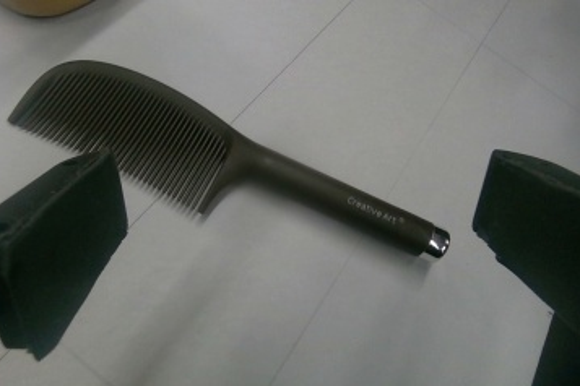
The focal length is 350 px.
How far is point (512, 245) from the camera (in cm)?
7.8
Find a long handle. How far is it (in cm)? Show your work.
Pixel: (314, 188)
Endpoints: (254, 159), (445, 249)
Size in pixels = sqrt((445 - 254)^2 + (249 - 159)^2) = 211 px
True size ≈ 10.0 cm
Depth = focal length * true size / size in pixels = 350 * 10.0 / 211 = 16.6 cm
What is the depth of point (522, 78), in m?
0.248
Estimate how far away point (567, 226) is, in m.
0.065
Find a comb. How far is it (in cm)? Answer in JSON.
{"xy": [95, 107], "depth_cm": 17.7}
